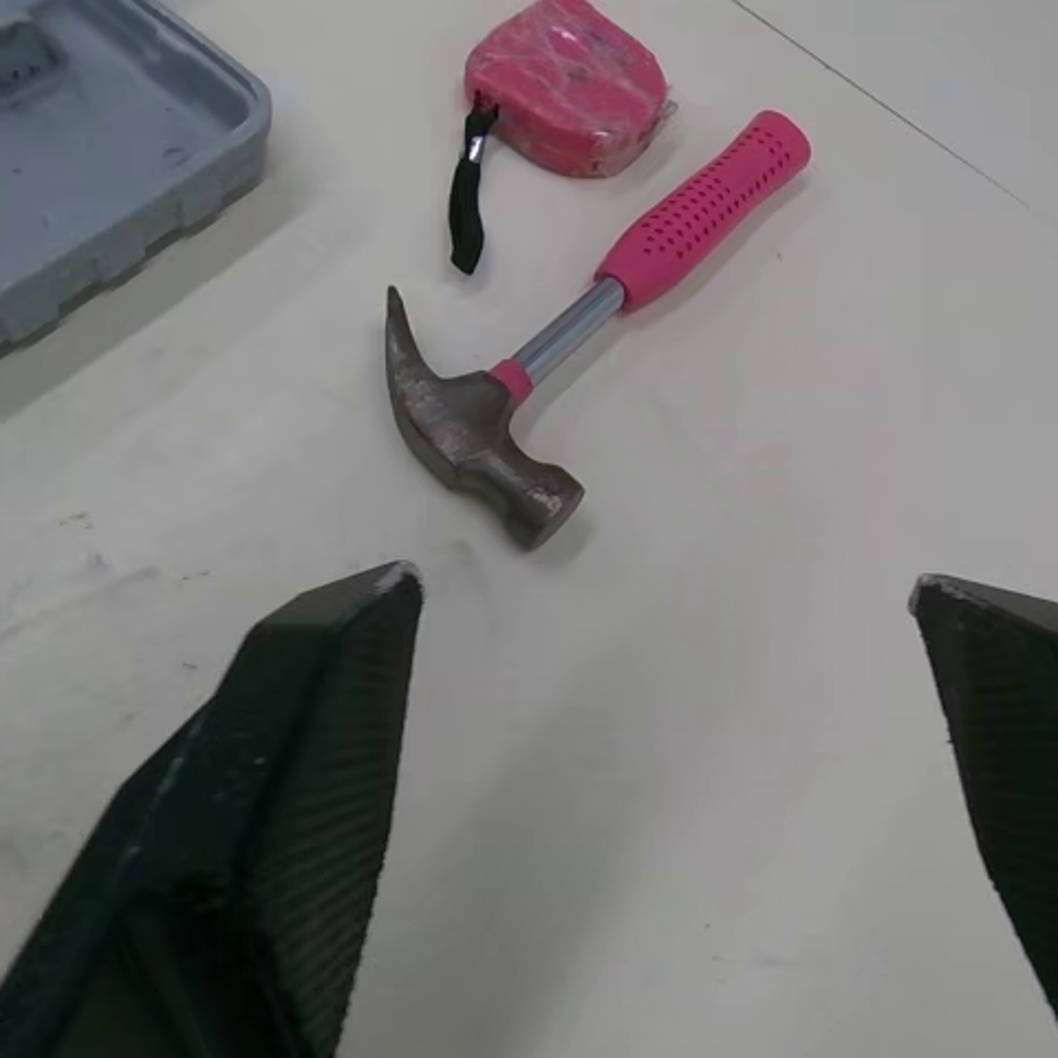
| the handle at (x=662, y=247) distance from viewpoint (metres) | 0.255 |
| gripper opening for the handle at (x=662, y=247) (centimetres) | 2.0 |
